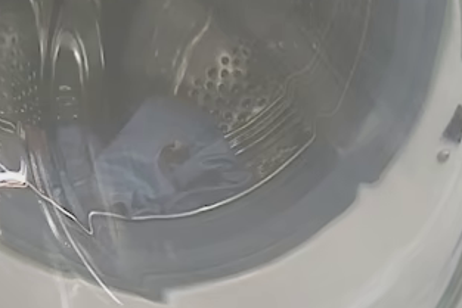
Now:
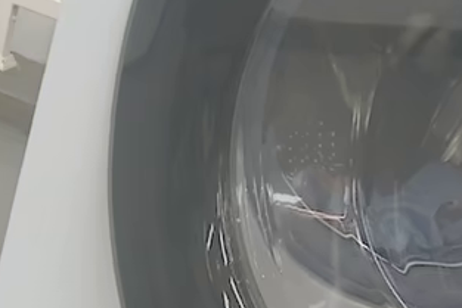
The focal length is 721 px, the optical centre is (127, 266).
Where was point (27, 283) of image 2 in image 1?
out of view
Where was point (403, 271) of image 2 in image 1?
[119, 237]
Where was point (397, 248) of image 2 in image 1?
[106, 212]
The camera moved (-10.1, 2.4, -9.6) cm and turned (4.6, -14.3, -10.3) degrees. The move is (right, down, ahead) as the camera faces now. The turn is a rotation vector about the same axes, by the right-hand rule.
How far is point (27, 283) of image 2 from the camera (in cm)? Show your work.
Match in image 1: out of view, so can't triangulate
Estimated depth ≈ 63.3 cm
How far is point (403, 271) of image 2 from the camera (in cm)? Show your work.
Match in image 1: (119, 237)
Lens distortion: small
Without the rotation = (119, 237) rotated by (-4.6, 14.3, 10.3) degrees = (302, 310)
Disparity in x = 302 - 403 = -101 px
Pixels from centre = 302 - 127 = 175 px
Depth = (focal length * move right - pixels from centre * move ahead) / disparity = (721 * (-10.1) - 175 * (-9.6)) / (-101) = (-7282.1 - (-1680)) / (-101) = -5602.1 / (-101) = 55.5 cm
